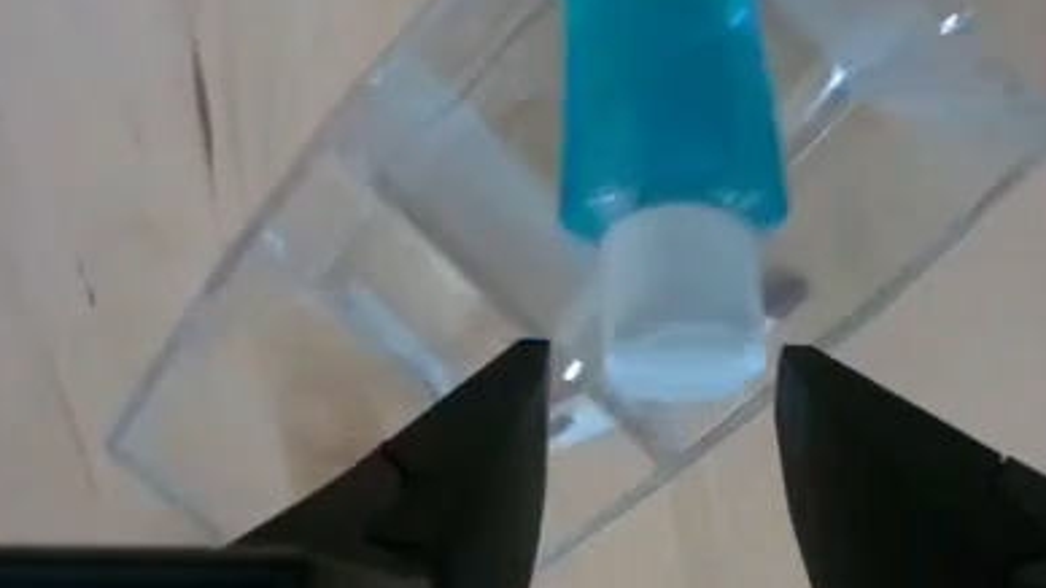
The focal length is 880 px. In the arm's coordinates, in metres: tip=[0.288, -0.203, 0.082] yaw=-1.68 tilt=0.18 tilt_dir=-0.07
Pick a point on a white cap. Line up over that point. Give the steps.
White cap: pixel (683, 306)
Spot straight below the gripper: (660, 379)
Gap right in the image ≈ 0.003 m
Gap up in the image ≈ 0.011 m
Image right, in the arm's axes = (cos(yaw), sin(yaw)) = (cos(-1.68), sin(-1.68)) = (-0.109, -0.994)
Image up, in the arm's axes = (-sin(yaw), cos(yaw)) = (0.994, -0.109)
Move = gap right × image right + gap up × image up = 0.003 × (-0.109, -0.994) + 0.011 × (0.994, -0.109) = (0.011, -0.004) m
New position = tip + move = (0.288, -0.203) + (0.011, -0.004) = (0.299, -0.207) m
Length of the move = √(0.011² + (-0.004)²) = 0.012 m
Lined up before the move (within 0.02 m)? 0.012 < 0.02, so yes
